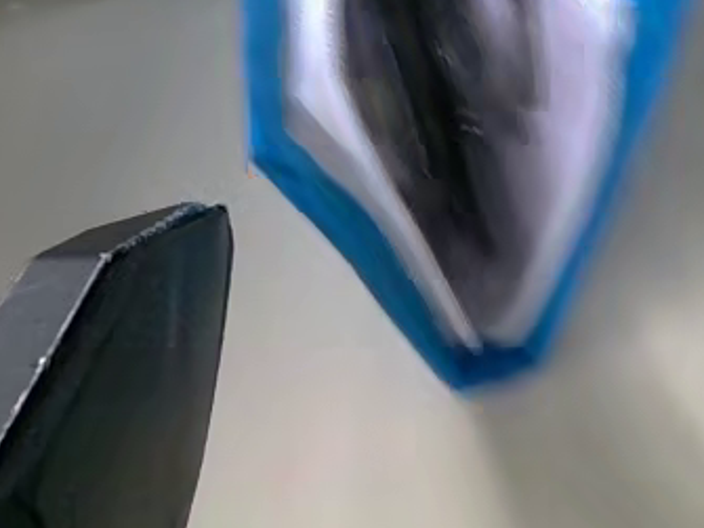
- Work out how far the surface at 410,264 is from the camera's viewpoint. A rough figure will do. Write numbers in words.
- five inches
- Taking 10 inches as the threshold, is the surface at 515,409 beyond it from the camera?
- no
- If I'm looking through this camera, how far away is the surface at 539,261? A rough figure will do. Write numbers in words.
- five inches
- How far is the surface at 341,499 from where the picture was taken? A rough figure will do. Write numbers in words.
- six inches
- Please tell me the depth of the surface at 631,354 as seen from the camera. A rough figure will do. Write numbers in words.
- six inches
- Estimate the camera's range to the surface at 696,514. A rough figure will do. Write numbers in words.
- five inches
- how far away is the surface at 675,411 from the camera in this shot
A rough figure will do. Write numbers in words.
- six inches
